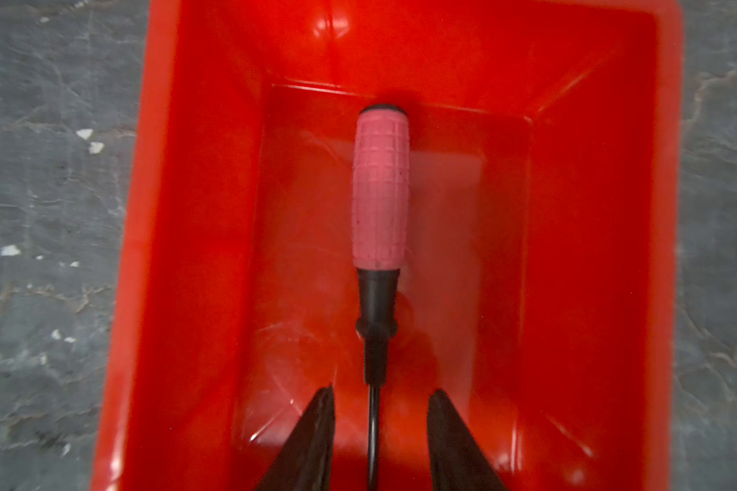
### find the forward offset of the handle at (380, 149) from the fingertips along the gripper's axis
1.7 inches

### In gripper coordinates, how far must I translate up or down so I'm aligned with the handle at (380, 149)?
up: 2.6 inches

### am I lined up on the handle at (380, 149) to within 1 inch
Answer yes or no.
no

